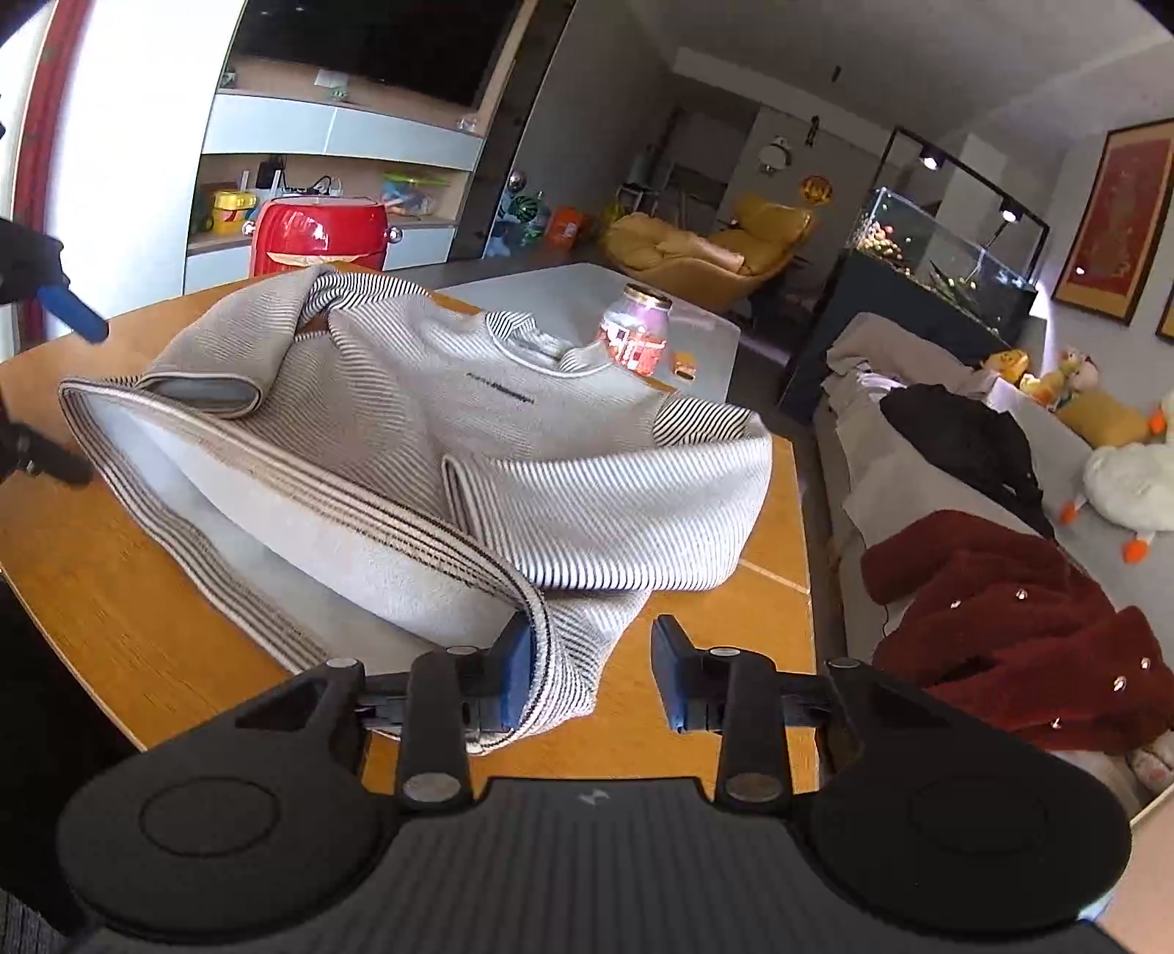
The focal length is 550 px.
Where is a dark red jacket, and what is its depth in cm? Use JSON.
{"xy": [1028, 624], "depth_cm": 48.7}
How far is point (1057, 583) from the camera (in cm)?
60.2
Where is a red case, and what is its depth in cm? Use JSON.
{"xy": [323, 235], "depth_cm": 75.9}
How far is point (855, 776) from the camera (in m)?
0.05
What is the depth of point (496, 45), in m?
2.09
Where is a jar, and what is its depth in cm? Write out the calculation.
Pixel: (635, 331)
Opposite edges: (605, 311), (666, 344)
Size in the image = sqrt((666 - 605)**2 + (344 - 311)**2) = 69 px
Real size ~ 11.8 cm
Depth = focal length * real size / size in the image = 550 * 11.8 / 69 = 94.1 cm
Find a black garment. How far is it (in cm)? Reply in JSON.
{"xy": [962, 434], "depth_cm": 119.0}
